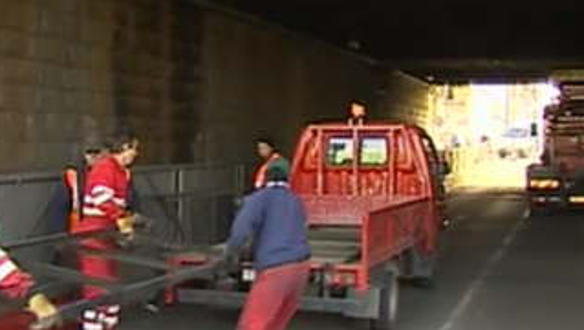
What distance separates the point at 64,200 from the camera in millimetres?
10010

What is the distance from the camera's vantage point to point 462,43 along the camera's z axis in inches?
1193

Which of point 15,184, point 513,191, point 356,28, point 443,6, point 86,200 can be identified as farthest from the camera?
point 513,191

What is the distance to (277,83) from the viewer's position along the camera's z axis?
22.8 m

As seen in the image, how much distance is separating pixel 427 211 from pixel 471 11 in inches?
473

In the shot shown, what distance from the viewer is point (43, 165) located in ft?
40.9

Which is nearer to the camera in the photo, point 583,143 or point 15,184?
point 15,184

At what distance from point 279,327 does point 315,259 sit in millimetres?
2086

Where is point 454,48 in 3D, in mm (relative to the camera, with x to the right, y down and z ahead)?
(4680, -3344, 31097)

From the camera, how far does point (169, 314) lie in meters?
11.2

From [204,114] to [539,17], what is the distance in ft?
33.4

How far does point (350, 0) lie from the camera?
70.4ft

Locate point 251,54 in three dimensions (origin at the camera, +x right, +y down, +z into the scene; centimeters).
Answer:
(-82, -220, 2100)

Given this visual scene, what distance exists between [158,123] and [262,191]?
8970 mm

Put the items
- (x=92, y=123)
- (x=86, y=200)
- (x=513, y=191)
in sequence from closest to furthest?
(x=86, y=200)
(x=92, y=123)
(x=513, y=191)

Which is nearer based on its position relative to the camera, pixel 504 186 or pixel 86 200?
pixel 86 200

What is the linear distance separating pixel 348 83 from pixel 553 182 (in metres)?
6.35

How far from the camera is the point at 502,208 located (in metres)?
29.7

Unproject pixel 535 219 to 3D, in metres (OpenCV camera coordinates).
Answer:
(5.81, 1.32, 25.65)

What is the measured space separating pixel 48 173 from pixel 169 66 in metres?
5.20

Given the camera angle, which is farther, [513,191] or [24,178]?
[513,191]

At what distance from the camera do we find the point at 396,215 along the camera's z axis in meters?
10.7

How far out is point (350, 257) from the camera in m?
9.65
